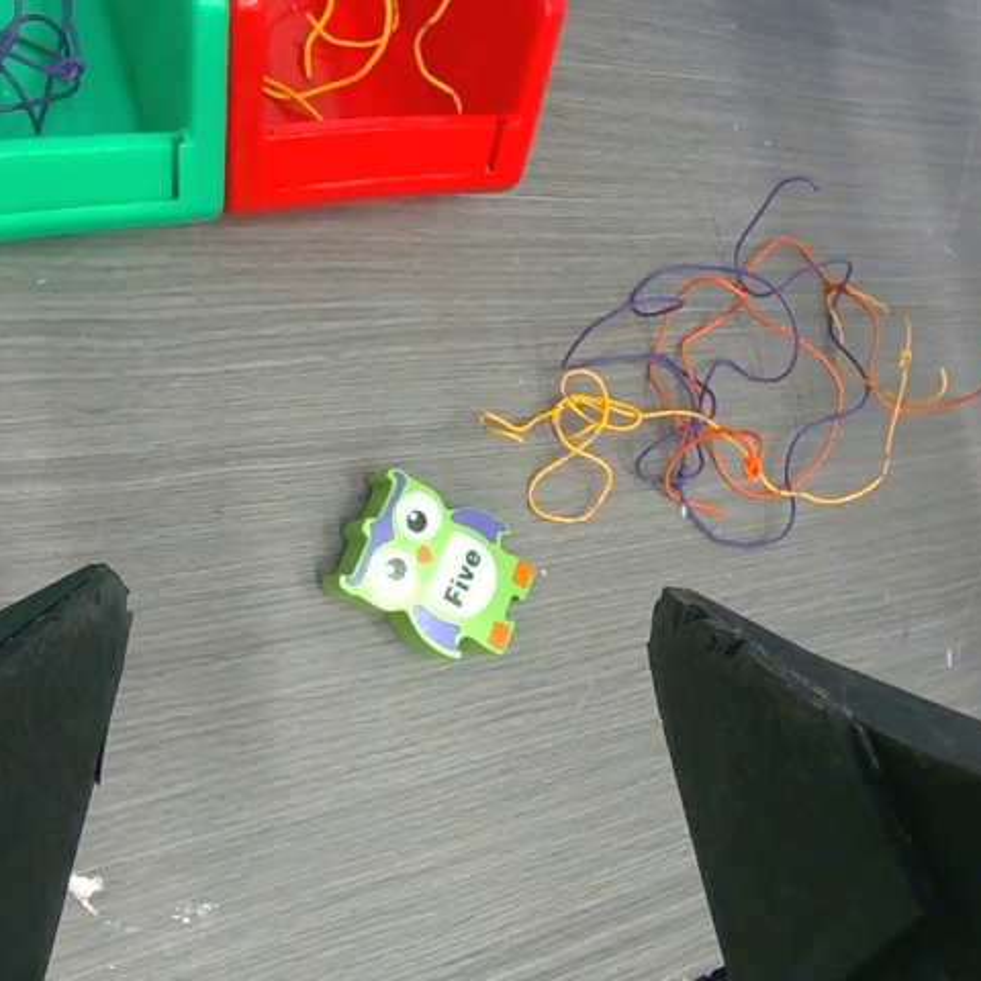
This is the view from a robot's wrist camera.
**Question:** How far is it from the fingertips to the green plastic bin at (119, 168)?
**Answer:** 7.1 in

**Question:** Okay so which is closer to the fingers, the small green toy or the red plastic bin at (389, 144)?
**Answer:** the small green toy

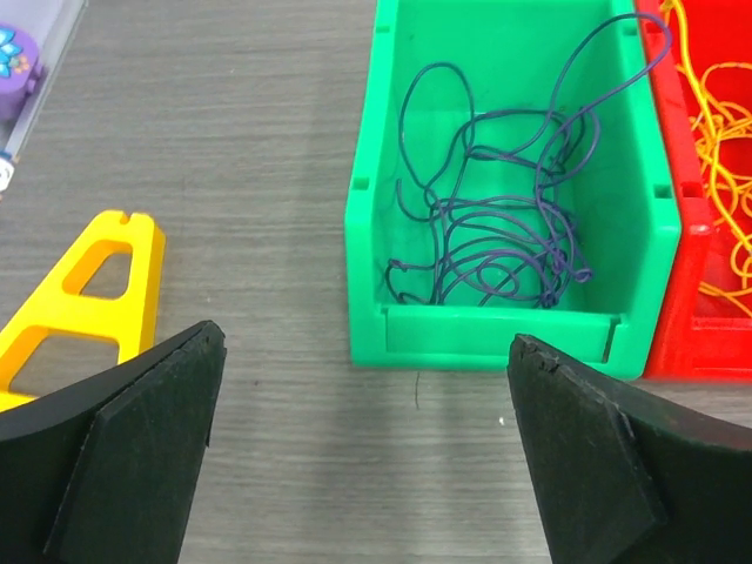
**Question:** How far is it from the fingertips to the yellow triangle?
**Answer:** 7.3 in

